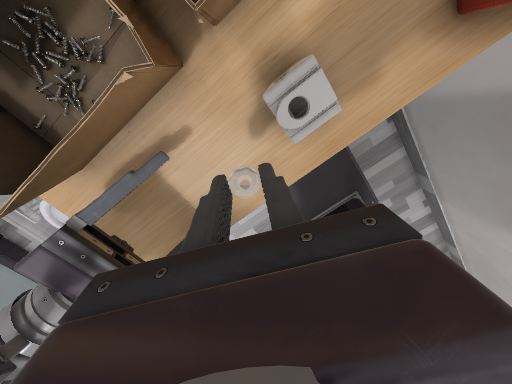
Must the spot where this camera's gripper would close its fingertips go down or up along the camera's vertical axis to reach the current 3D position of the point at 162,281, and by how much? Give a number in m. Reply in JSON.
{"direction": "down", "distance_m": 0.038}

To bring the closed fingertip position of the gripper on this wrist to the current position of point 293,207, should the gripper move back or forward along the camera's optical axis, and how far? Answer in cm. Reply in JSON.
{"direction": "back", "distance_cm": 8.0}

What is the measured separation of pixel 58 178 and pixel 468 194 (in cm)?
127.0

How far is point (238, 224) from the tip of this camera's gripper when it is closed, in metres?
1.04

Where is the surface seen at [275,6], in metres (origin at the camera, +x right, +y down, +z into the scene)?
(0.020, -0.186, 0.209)

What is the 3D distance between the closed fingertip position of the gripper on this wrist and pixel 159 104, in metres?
0.15

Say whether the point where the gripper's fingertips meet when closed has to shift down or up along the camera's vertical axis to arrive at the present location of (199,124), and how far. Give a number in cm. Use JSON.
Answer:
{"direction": "up", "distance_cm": 7.3}

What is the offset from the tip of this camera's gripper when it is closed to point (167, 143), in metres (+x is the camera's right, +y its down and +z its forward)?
(-0.101, -0.051, 0.075)

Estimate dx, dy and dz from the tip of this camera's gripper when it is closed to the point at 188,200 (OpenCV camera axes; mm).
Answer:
(-86, 21, 111)

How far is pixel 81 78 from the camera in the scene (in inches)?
8.75

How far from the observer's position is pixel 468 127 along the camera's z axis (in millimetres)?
662

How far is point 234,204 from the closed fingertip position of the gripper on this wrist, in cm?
12.4

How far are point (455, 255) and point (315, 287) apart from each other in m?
1.86

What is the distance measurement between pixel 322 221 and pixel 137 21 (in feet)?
0.66

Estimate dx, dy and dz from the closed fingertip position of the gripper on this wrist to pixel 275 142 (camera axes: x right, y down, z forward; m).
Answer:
(0.035, -0.054, 0.083)

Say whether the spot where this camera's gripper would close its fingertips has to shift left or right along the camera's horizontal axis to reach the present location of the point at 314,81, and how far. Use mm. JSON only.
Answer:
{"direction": "right", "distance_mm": 62}

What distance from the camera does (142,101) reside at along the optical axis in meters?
0.22

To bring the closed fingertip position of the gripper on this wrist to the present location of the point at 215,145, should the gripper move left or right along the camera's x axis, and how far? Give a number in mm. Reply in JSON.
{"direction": "left", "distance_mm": 42}

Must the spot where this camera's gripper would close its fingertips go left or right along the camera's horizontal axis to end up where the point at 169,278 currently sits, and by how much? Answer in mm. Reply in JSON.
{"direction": "left", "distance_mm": 18}

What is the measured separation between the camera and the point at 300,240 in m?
0.07
